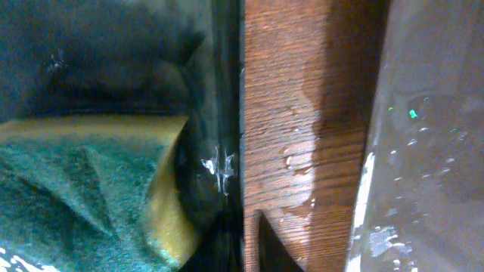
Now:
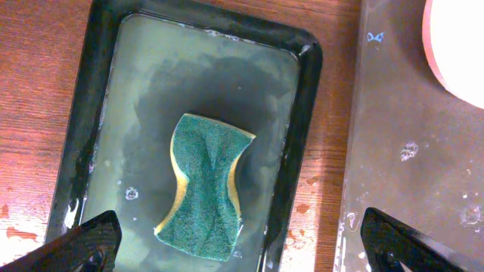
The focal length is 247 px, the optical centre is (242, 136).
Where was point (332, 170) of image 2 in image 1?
[341, 182]
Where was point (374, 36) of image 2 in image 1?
out of view
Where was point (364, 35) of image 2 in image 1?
out of view
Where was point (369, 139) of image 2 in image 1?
[421, 102]
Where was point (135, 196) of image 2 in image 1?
out of view
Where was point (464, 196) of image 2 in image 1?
out of view
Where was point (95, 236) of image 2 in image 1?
on the gripper
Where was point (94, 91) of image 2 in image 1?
out of view
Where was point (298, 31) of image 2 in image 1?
out of view
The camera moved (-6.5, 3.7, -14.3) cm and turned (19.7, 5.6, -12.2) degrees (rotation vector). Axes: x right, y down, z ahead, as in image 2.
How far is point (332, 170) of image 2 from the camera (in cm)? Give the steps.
Match in image 1: (341, 182)
Lens distortion: small
With the camera's turn undone = (341, 182) rotated by (-19.7, -5.6, 12.2) degrees = (304, 297)
Parallax in y = 297 - 170 = 127 px
Pixels from centre = 297 - 136 = 161 px
Depth = (focal length * move down - pixels from centre * move ahead) / parallax = (247 * 3.7 - 161 * (-14.3)) / 127 = (913.9 - (-2302.3)) / 127 = 3216.2 / 127 = 25.3 cm
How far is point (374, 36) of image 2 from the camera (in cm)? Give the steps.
Match in image 1: out of view, so can't triangulate
Depth by eye: about 25.8 cm
